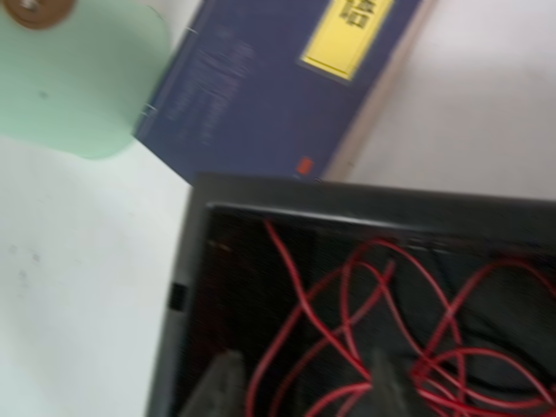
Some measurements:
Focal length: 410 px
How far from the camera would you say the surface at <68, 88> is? 209 mm
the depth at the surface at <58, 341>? 267 mm
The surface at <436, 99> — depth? 171 mm
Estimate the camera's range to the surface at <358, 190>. 108 mm
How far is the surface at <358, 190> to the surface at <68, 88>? 171 mm
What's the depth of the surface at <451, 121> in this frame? 167 mm
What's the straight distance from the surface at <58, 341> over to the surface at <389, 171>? 217 mm
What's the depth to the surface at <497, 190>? 156 mm
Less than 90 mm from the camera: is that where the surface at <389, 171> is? no
